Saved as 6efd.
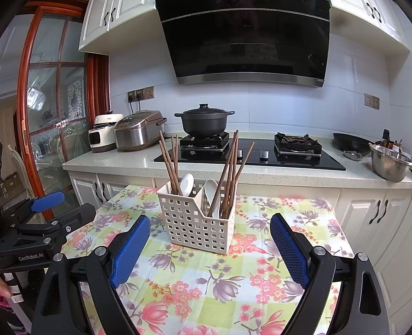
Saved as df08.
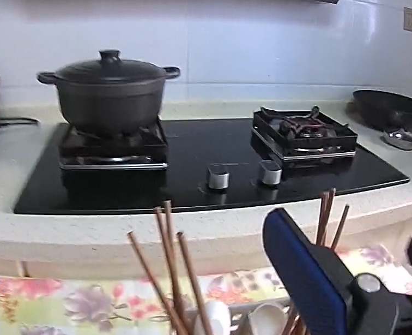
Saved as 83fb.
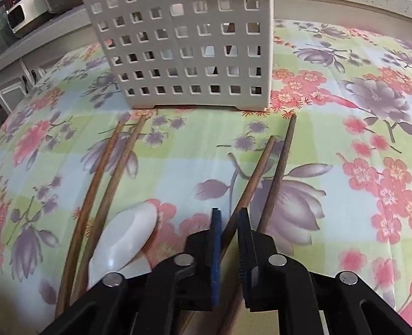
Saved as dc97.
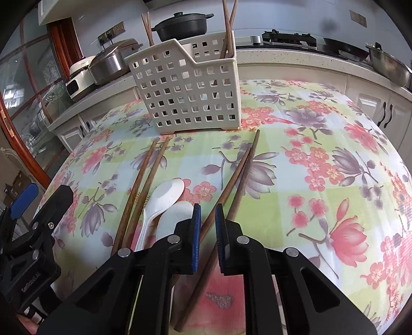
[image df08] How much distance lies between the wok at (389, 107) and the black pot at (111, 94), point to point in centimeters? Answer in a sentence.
Going straight from the wok at (389, 107) to the black pot at (111, 94) covers 86.5 centimeters.
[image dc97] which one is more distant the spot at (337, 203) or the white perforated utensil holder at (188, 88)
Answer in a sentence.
Out of the spot at (337, 203) and the white perforated utensil holder at (188, 88), the one further from the camera is the white perforated utensil holder at (188, 88).
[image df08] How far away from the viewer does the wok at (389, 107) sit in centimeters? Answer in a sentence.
The wok at (389, 107) has a depth from the camera of 96.5 centimeters.
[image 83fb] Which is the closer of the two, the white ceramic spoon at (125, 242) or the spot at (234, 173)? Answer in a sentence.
In the depth comparison of the white ceramic spoon at (125, 242) and the spot at (234, 173), the closer one is the white ceramic spoon at (125, 242).
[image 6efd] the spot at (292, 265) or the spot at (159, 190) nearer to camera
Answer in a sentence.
Between the spot at (292, 265) and the spot at (159, 190), the one closer to the camera is the spot at (292, 265).
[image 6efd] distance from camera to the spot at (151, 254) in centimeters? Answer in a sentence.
The z-distance from the camera to the spot at (151, 254) is 34.3 centimeters.
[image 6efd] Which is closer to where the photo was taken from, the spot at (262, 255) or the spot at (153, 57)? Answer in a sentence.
When the spot at (262, 255) and the spot at (153, 57) are compared by distance to the camera, the closer is the spot at (262, 255).
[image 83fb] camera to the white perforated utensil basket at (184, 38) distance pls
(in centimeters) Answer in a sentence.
The white perforated utensil basket at (184, 38) sits 14.8 centimeters from the camera.
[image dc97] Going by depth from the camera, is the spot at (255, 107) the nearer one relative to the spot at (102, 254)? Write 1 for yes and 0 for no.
0
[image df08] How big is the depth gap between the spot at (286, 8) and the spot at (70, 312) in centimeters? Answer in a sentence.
The depth of the spot at (286, 8) minus the depth of the spot at (70, 312) comes out to 53.4 centimeters.
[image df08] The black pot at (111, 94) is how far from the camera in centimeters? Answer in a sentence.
The estimated depth of the black pot at (111, 94) from the camera is 58.3 centimeters.
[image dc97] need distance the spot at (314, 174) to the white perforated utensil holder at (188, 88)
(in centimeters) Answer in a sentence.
As the crow flies, the spot at (314, 174) to the white perforated utensil holder at (188, 88) is 19.4 centimeters.
